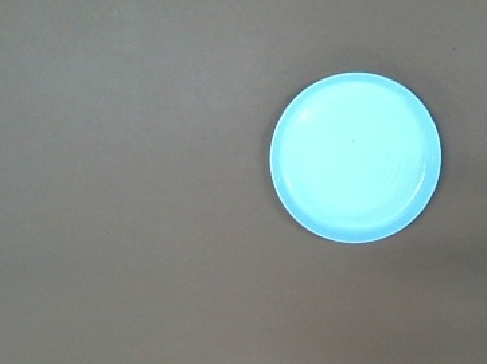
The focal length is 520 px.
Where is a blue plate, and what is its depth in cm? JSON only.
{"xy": [355, 147], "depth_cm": 57.8}
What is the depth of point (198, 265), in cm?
62.2
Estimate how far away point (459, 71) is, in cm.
56.0
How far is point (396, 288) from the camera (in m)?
0.61
